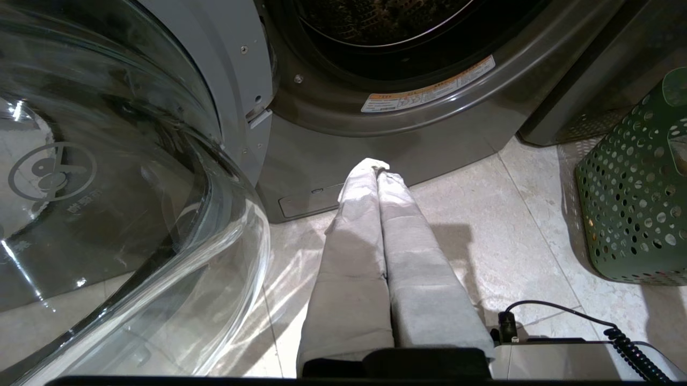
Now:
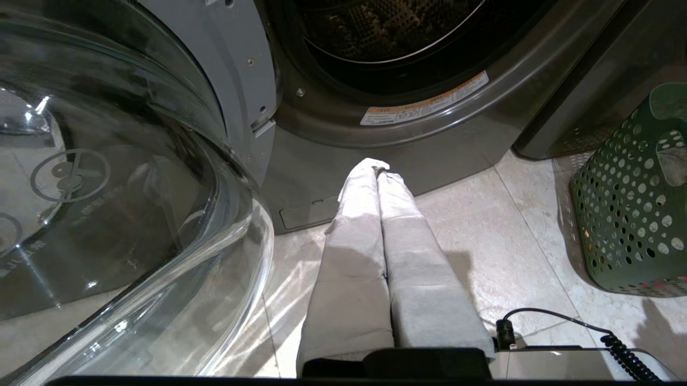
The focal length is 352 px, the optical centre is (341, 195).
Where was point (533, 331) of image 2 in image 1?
[534, 320]
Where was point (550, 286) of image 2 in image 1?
[552, 275]
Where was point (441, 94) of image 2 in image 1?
[446, 80]
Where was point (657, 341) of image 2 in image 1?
[658, 329]
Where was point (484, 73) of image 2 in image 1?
[490, 57]
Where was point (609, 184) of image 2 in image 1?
[617, 172]
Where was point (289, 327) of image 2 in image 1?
[288, 316]
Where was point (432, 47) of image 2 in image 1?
[437, 30]
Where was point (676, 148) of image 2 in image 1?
[685, 135]
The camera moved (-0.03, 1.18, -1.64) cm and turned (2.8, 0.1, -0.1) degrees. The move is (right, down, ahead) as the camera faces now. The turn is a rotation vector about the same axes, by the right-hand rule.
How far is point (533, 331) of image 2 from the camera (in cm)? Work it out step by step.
Same point in image 1: (534, 320)
Lens distortion: small
Corrected for the turn = (534, 320) rotated by (-2.8, -0.1, 0.1) degrees = (537, 340)
Disparity in y = 340 - 331 = 9 px, too small to triangulate
Depth by eye: about 77.4 cm
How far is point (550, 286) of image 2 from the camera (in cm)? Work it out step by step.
Same point in image 1: (552, 275)
Lens distortion: small
Corrected for the turn = (552, 275) rotated by (-2.8, -0.1, 0.1) degrees = (554, 294)
Disparity in y = 294 - 286 = 8 px, too small to triangulate
Depth by eye: about 81.9 cm
